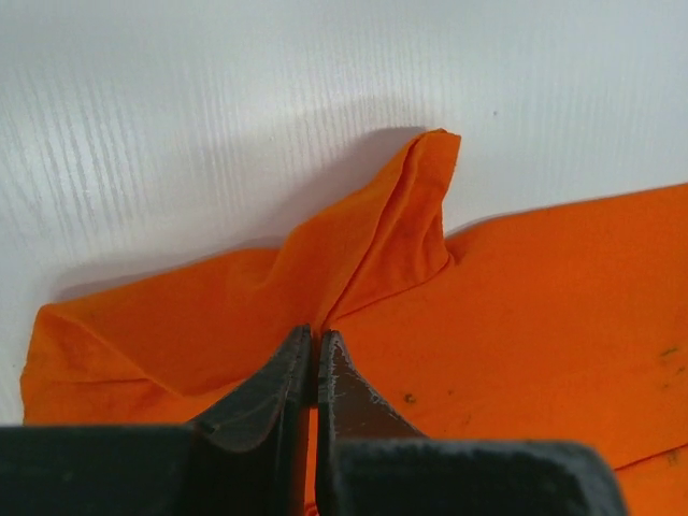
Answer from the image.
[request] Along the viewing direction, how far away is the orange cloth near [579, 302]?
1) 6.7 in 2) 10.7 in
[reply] 2) 10.7 in
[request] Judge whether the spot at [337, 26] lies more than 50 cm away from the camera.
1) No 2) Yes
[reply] 1) No
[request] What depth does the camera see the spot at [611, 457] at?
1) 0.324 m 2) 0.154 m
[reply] 1) 0.324 m
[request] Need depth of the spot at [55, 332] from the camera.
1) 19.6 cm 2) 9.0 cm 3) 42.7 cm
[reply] 1) 19.6 cm
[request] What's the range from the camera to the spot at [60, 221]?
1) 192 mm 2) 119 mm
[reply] 1) 192 mm
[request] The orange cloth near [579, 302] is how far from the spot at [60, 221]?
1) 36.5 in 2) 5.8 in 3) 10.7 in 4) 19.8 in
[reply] 3) 10.7 in
